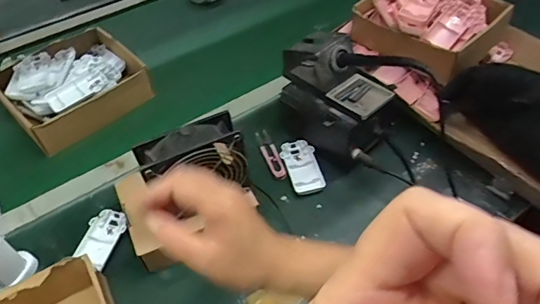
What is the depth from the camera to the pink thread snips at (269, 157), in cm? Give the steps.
Edge pixels: (259, 131), (283, 179)
Real span across the line of sight ≈ 8.5 cm
Span in the image = √((283 - 259)² + (179 - 131)²) = 54 px
Focal length ≈ 430 px
Depth = focal length · real span / span in the image = 430 · 8.5 / 54 = 67.7 cm
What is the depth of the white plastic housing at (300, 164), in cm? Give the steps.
Edge pixels: (293, 141), (311, 193)
Real span across the line of sight ≈ 8.4 cm
Span in the image = √((311 - 293)² + (193 - 141)²) = 55 px
Depth = focal length · real span / span in the image = 430 · 8.4 / 55 = 65.7 cm
